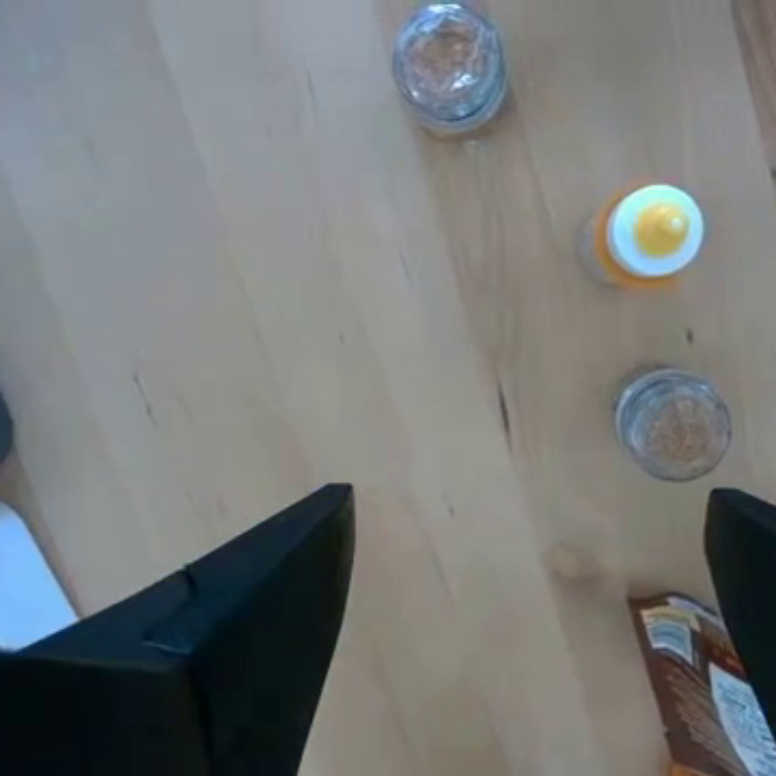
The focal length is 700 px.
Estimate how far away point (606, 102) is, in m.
0.294
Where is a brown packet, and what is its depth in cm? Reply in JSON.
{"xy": [708, 695], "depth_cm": 26.3}
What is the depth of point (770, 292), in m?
0.301
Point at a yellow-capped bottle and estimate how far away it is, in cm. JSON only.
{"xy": [649, 233], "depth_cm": 20.6}
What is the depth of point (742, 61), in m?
0.287
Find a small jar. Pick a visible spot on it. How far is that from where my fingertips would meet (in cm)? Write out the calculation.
Where the fingertips would meet: at (528, 517), depth ≈ 11.0 cm
Small jar: at (673, 423), depth ≈ 25.5 cm
Forward = object depth - fingertip depth = 25.5 - 11.0 = 14.5 cm
Right of the fingertips ≈ 6.7 cm
Down from the fingertips ≈ -0.9 cm
Straight-line distance = √(forward² + right² + down²) = √(14.5² + 6.7² + (-0.9)²) = 16.0 cm
